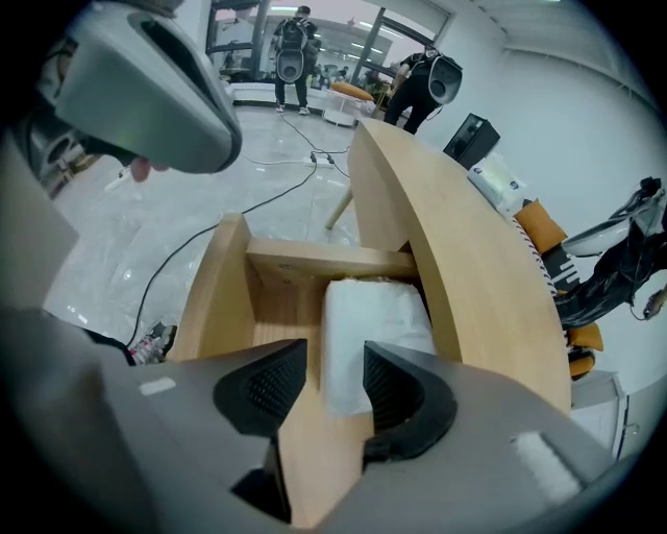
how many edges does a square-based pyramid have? Eight edges
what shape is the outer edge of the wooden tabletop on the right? It's a curved, rounded edge.
How much farther than the white soft pack at pixel <374, 312> is point <193, 222> from the camera? about 39.6 centimeters
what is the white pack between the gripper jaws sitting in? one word Drawer
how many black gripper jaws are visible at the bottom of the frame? There are two black jaws.
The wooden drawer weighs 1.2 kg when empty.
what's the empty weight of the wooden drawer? 1.2 kg
